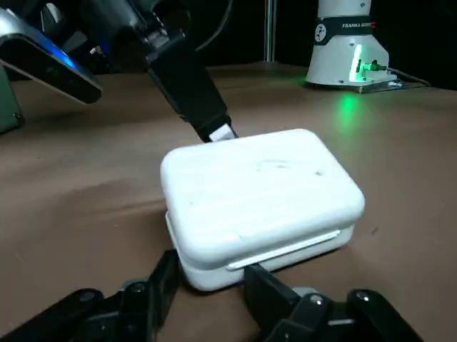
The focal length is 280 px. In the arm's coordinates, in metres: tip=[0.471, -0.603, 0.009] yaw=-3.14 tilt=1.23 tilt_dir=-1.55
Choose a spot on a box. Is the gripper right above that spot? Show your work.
Box: at (260, 199)
Where the gripper would land: (215, 264)
Gap right in the image ≈ 0.027 m
Gap up in the image ≈ 0.007 m
Image right, in the arm's axes = (cos(yaw), sin(yaw)) = (cos(-3.14), sin(-3.14)) = (-1.000, -0.002)
Image up, in the arm's axes = (-sin(yaw), cos(yaw)) = (0.002, -1.000)
Move = gap right · image right + gap up · image up = 0.027 · (-1.000, -0.002) + 0.007 · (0.002, -1.000) = (-0.027, -0.007) m
Goal = tip + move = (0.471, -0.603) + (-0.027, -0.007) = (0.444, -0.610) m
Distance to move = √((-0.027)² + (-0.007)²) = 0.028 m
Lined up (within 0.02 m)? 0.028 ≥ 0.02, so no
